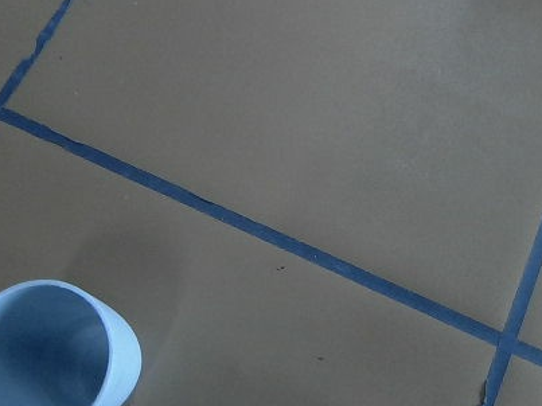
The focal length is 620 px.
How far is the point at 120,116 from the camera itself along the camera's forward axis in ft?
1.53

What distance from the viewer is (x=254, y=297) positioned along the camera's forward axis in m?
0.42

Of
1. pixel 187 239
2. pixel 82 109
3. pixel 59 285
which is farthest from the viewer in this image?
pixel 82 109

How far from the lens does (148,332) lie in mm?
423

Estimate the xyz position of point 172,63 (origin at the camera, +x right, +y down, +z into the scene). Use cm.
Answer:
(-7.4, -10.6, 47.5)

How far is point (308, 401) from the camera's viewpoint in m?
0.41

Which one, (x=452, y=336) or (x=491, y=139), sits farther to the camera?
(x=491, y=139)

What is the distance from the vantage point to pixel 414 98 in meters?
0.46

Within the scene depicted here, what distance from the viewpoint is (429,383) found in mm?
403

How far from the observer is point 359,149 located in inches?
17.63

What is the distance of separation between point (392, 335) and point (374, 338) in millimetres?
12

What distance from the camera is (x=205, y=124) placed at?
1.508 feet

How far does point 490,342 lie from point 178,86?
28.6 centimetres

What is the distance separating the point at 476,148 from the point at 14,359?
32.9 centimetres

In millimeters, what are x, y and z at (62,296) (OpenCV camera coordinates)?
(-112, 50, 354)

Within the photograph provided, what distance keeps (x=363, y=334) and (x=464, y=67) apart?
0.21 metres

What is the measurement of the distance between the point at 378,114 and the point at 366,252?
0.10m

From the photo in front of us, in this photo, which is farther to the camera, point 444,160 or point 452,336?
point 444,160

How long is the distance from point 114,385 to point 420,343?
0.19m

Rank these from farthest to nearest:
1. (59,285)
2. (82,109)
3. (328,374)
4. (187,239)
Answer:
(82,109), (187,239), (328,374), (59,285)

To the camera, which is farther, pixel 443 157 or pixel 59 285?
pixel 443 157

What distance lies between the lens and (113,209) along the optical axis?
44.6 cm

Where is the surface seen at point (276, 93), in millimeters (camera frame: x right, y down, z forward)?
(4, -82, 463)
